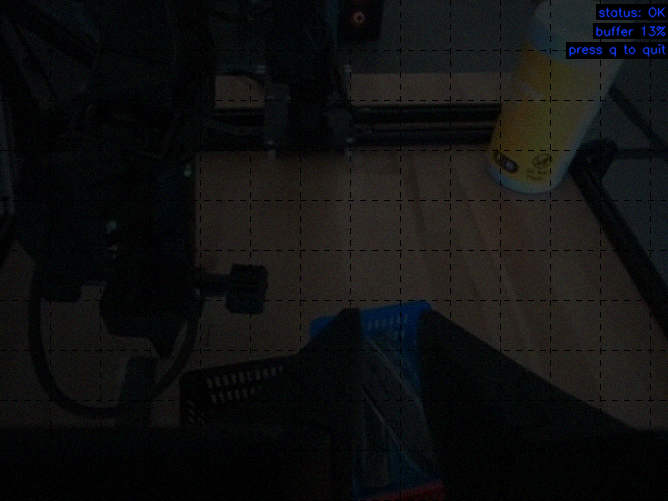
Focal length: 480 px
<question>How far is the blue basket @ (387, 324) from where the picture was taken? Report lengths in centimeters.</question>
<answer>44.8 cm</answer>
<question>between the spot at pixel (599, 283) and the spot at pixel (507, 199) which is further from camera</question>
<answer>the spot at pixel (507, 199)</answer>
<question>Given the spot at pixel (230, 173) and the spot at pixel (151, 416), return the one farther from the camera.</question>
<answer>the spot at pixel (230, 173)</answer>
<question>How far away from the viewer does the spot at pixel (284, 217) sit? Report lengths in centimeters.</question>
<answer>58.7 cm</answer>
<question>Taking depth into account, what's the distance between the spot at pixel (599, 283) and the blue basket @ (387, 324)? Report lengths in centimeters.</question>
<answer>27.2 cm</answer>
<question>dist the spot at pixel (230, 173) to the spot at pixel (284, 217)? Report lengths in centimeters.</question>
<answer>11.0 cm</answer>
